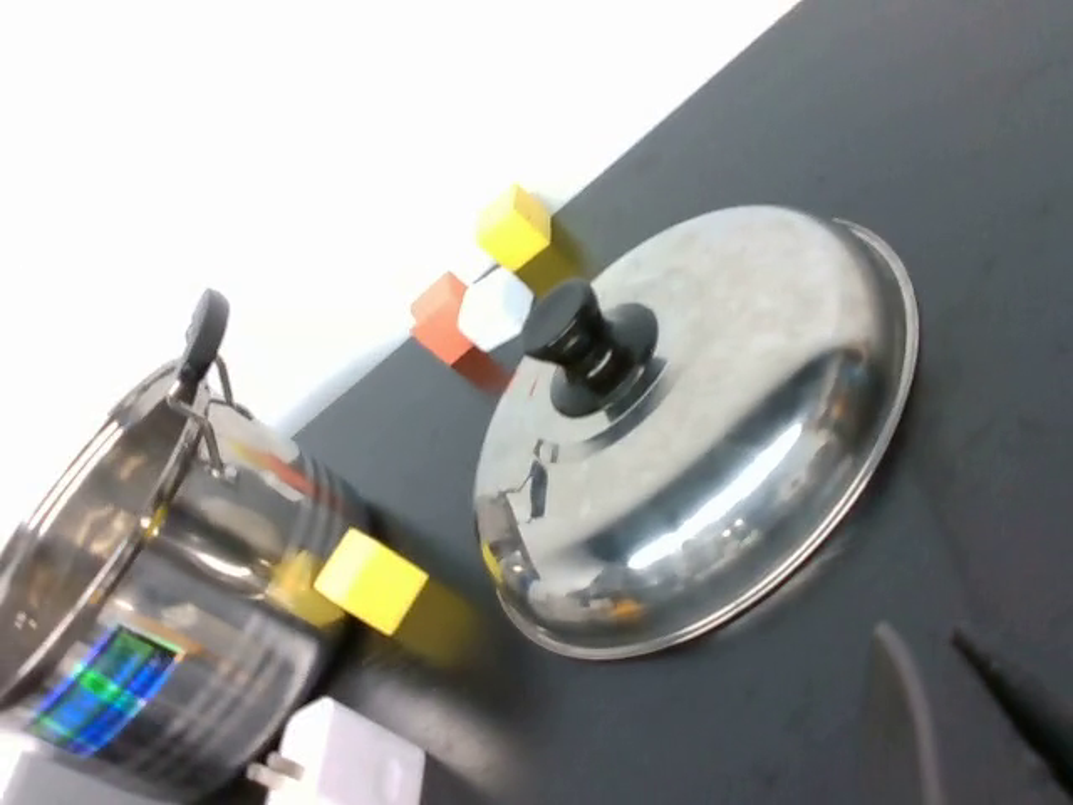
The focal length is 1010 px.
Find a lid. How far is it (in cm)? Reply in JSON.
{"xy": [721, 453], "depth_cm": 37.2}
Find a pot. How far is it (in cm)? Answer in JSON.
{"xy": [151, 638], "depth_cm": 47.9}
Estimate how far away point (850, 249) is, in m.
0.412
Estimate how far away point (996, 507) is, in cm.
32.4
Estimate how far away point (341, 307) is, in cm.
74.0
